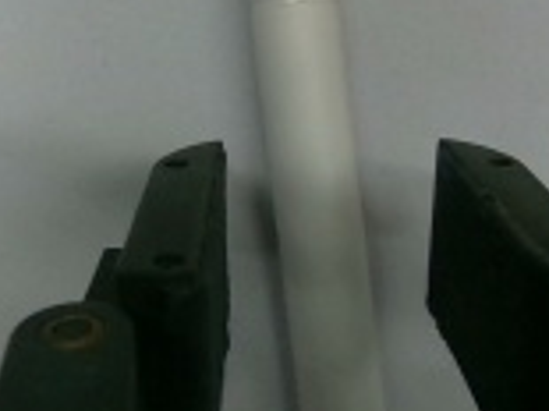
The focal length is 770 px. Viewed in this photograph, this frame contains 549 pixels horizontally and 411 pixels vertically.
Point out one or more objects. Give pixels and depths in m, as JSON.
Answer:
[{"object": "white pen", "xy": [313, 189], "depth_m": 0.112}]

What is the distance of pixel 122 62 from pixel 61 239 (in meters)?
0.03

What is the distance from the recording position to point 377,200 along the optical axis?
0.12m

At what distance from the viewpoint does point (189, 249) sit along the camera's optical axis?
0.07 m

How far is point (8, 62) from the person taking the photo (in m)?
0.12

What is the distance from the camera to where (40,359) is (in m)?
0.07

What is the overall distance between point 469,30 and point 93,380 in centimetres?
8.5

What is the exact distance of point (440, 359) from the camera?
0.12 metres

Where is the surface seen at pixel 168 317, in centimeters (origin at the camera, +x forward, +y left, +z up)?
(7.0, 1.0, -1.0)

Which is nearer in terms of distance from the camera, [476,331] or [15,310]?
[476,331]

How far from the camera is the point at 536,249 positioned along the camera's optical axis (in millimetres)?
74

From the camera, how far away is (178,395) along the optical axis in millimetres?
72

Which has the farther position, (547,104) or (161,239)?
(547,104)

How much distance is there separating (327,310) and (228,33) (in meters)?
0.04

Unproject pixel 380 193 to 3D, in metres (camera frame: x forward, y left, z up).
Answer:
(0.122, -0.017, 0.002)

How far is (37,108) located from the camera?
11.8 cm

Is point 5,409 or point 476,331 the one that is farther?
point 476,331

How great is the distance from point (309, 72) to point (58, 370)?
62 mm
